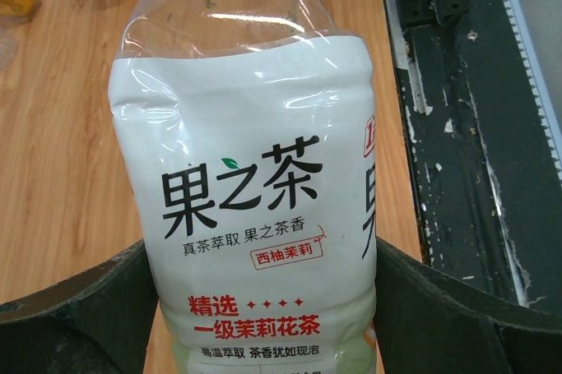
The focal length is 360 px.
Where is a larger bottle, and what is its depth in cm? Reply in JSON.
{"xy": [241, 94], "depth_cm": 9.2}
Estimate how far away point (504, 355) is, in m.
0.063
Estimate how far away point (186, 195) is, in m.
0.102
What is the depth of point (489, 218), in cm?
31.4
